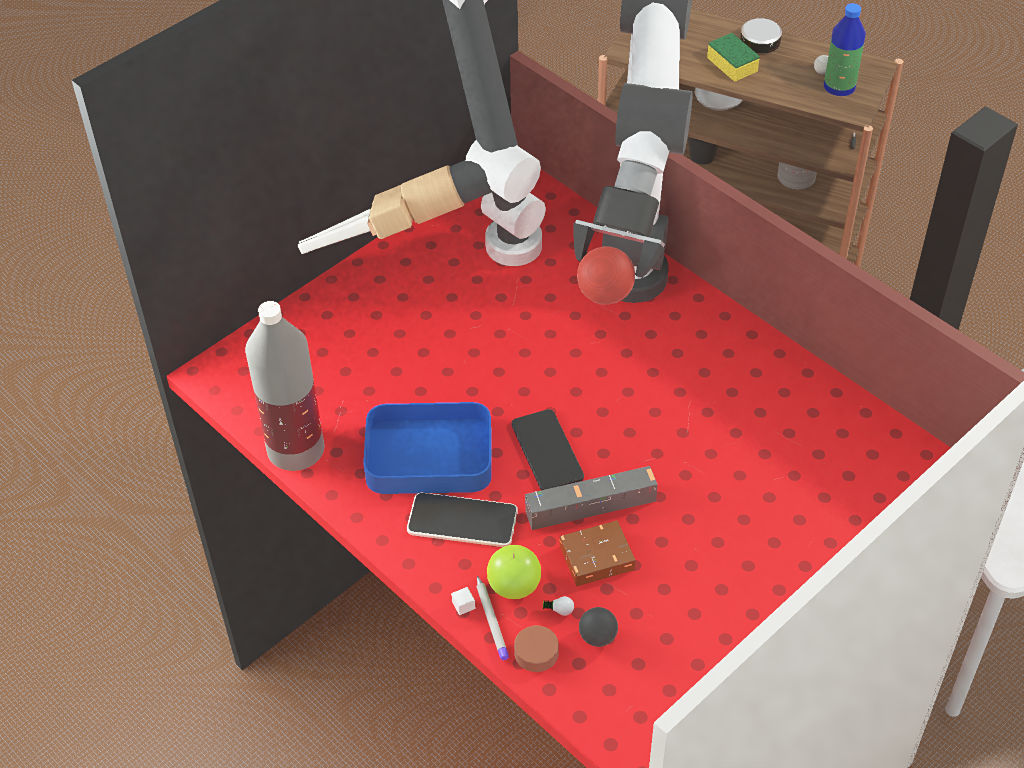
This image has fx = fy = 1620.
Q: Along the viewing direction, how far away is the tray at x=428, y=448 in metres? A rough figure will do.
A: 2.5 m
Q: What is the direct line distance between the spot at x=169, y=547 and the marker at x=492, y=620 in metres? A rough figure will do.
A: 1.4 m
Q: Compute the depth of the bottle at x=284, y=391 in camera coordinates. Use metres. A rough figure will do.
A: 2.3 m
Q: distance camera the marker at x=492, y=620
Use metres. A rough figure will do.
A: 2.3 m
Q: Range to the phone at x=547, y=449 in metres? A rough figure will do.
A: 2.5 m
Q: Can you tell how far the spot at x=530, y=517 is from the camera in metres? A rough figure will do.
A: 2.4 m
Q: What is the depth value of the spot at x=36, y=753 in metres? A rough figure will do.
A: 3.1 m
